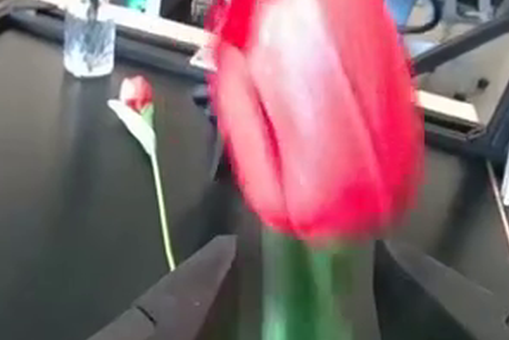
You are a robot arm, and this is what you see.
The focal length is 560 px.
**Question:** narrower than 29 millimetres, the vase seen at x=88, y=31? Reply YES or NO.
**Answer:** NO.

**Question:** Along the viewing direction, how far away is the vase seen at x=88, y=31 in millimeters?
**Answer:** 703

